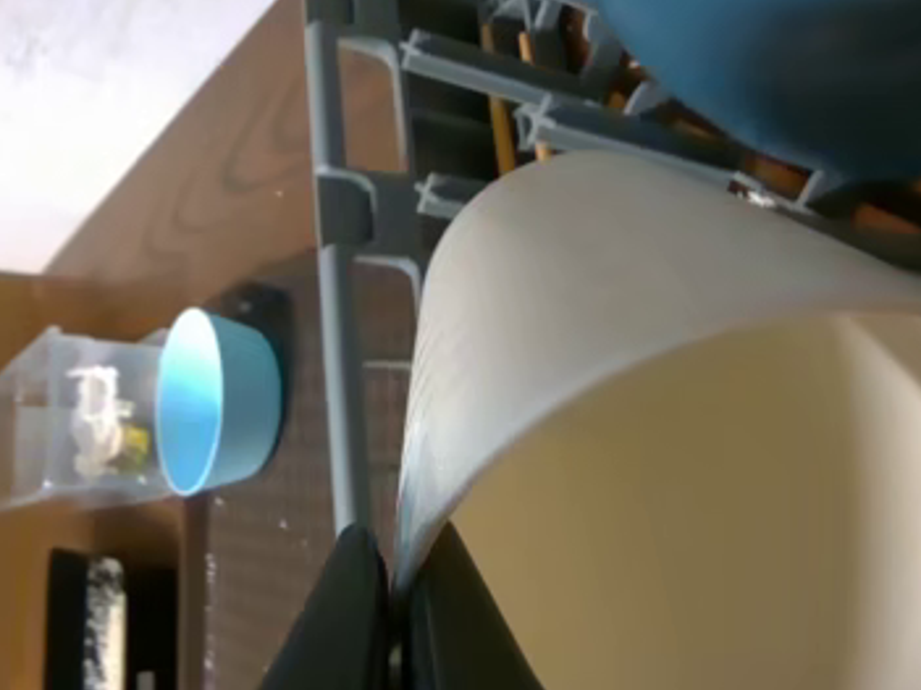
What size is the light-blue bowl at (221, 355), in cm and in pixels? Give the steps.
Physical size ≈ 10.3 cm
Edge pixels: (212, 486), (225, 319)
Size in the image = sqrt((225 - 212)^2 + (486 - 319)^2) = 168 px
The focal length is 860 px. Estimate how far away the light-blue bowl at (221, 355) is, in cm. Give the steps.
Distance = focal length * physical size / size in the image = 860 * 10.3 / 168 = 52.7 cm
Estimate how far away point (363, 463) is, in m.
0.285
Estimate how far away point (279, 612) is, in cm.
51.7
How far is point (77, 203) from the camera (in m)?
0.998
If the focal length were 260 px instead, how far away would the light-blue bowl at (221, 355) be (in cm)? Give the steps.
Distance = focal length * physical size / size in the image = 260 * 10.3 / 168 = 15.9 cm
